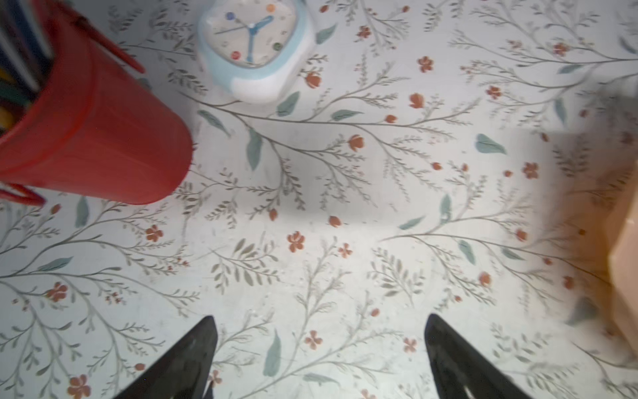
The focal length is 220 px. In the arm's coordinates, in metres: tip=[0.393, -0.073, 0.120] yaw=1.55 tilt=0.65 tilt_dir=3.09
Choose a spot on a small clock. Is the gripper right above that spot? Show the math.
Small clock: pixel (256, 36)
Spot straight below the gripper: (314, 284)
Offset right in the image: about -0.051 m
Offset up in the image: about 0.201 m
Image right, in the arm's axes = (cos(yaw), sin(yaw)) = (cos(1.55), sin(1.55)) = (0.021, 1.000)
Image up, in the arm's axes = (-sin(yaw), cos(yaw)) = (-1.000, 0.021)
Move = offset right * image right + offset up * image up = -0.051 * (0.021, 1.000) + 0.201 * (-1.000, 0.021) = (-0.202, -0.047) m
New position = tip + move = (0.393, -0.073) + (-0.202, -0.047) = (0.191, -0.120) m
Distance to move = sqrt((-0.202)^2 + (-0.047)^2) = 0.207 m
Lined up (within 0.02 m)? 0.207 >= 0.02, so no
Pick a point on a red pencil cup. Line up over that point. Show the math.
Red pencil cup: pixel (98, 140)
Spot straight below the gripper: (314, 284)
Offset right in the image: about -0.123 m
Offset up in the image: about 0.087 m
Image right, in the arm's axes = (cos(yaw), sin(yaw)) = (cos(1.55), sin(1.55)) = (0.021, 1.000)
Image up, in the arm's axes = (-sin(yaw), cos(yaw)) = (-1.000, 0.021)
Move = offset right * image right + offset up * image up = -0.123 * (0.021, 1.000) + 0.087 * (-1.000, 0.021) = (-0.090, -0.121) m
New position = tip + move = (0.393, -0.073) + (-0.090, -0.121) = (0.303, -0.194) m
Distance to move = sqrt((-0.090)^2 + (-0.121)^2) = 0.151 m
Already lined up (within 0.02 m)? 0.151 >= 0.02, so no
